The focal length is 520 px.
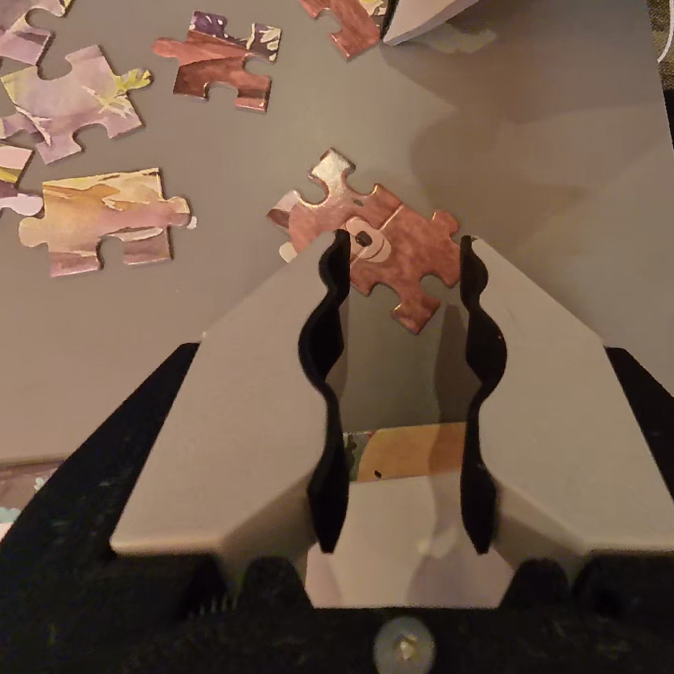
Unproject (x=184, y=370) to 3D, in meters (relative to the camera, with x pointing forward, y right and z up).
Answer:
(0.095, -0.025, -0.005)

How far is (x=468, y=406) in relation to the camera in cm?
16.4

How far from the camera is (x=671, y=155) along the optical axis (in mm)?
181

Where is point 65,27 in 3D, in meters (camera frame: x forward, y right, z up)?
(0.184, -0.089, 0.105)

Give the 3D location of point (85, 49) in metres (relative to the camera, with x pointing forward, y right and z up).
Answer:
(0.181, -0.081, 0.097)

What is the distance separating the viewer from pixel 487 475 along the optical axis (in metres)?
0.071

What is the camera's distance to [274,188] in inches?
6.92

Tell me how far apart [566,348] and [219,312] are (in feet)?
0.362

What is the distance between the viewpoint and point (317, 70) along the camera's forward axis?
183 millimetres

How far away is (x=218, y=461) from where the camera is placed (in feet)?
0.257

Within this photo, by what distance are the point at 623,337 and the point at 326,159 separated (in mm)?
120

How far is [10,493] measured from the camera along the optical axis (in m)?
0.159

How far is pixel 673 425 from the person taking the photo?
0.074m

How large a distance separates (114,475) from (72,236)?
0.382ft

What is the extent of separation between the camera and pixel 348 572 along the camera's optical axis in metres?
0.157
